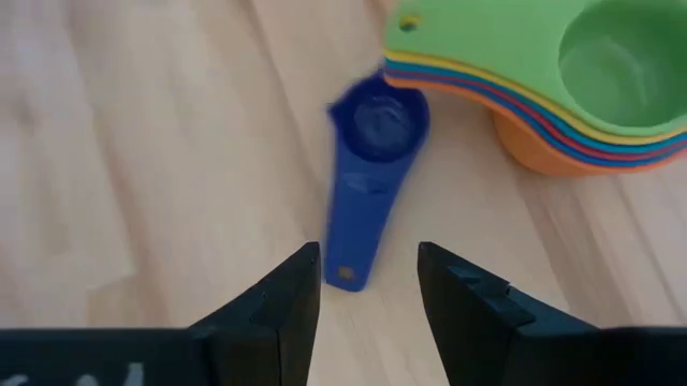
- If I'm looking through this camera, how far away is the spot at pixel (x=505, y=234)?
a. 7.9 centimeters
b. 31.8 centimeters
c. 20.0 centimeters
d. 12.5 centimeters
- c.
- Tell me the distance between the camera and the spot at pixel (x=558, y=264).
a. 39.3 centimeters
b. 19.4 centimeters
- b.
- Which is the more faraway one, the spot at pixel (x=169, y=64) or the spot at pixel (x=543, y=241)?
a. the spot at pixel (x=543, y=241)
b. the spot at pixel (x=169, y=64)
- b.
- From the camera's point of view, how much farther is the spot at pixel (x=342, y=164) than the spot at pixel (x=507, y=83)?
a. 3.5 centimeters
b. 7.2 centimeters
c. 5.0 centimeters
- c.
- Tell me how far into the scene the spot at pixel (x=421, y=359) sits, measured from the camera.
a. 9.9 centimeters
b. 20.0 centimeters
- b.
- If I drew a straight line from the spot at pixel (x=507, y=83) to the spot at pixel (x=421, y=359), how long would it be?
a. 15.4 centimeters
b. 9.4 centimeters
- a.
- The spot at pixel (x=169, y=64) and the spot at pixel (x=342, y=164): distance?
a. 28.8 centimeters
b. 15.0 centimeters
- b.
